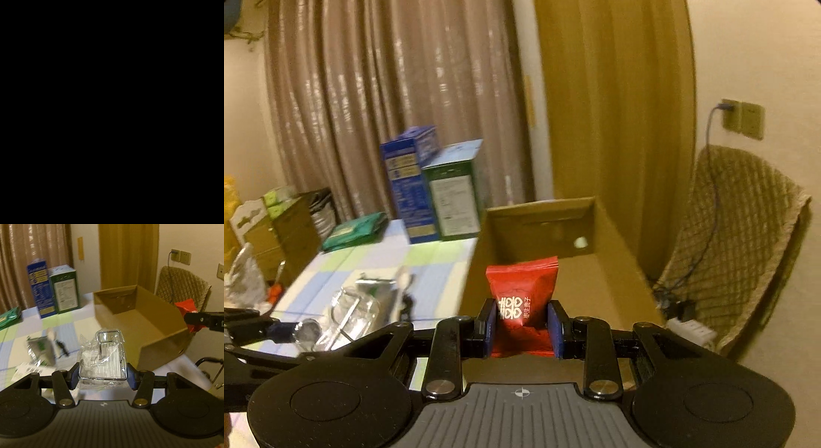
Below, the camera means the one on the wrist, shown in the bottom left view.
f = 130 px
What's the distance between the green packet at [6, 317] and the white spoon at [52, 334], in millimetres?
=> I'd say 334 millimetres.
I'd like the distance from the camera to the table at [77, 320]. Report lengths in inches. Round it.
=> The depth is 22 inches.
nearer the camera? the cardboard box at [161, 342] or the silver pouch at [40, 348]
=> The cardboard box, it seems.
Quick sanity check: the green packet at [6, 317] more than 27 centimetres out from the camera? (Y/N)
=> Y
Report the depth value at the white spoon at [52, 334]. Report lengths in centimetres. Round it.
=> Looks like 47 centimetres.
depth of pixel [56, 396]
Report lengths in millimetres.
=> Somewhere near 63 millimetres.
